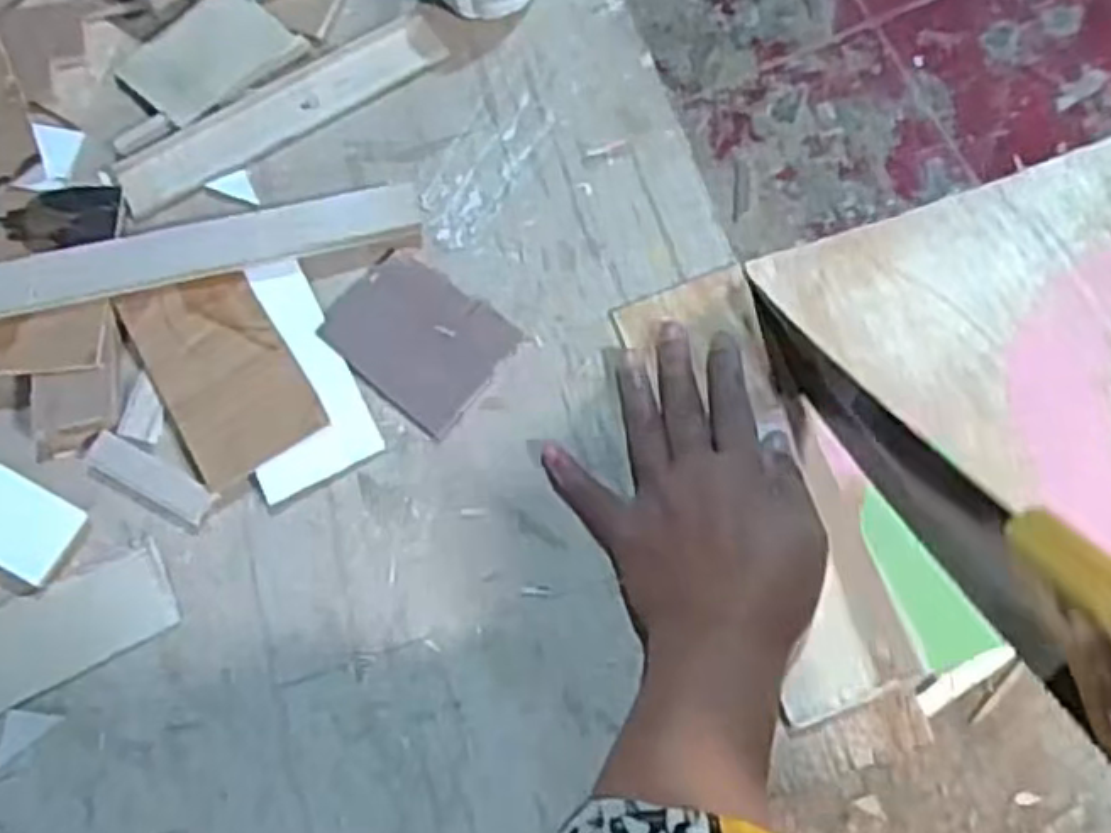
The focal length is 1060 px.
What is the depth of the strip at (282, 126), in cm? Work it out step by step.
Endpoints: (122, 195), (434, 33)
True size: about 20.9 cm
Size in pixels = sqrt((434 - 122)^2 + (195 - 33)^2) = 352 px
Depth = focal length * true size / size in pixels = 1060 * 20.9 / 352 = 62.9 cm
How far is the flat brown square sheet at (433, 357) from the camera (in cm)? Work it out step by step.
Endpoints: (354, 282), (482, 389)
True size: about 8.9 cm
Size in pixels = sqrt((482 - 354)^2 + (389 - 282)^2) = 167 px
Depth = focal length * true size / size in pixels = 1060 * 8.9 / 167 = 56.5 cm
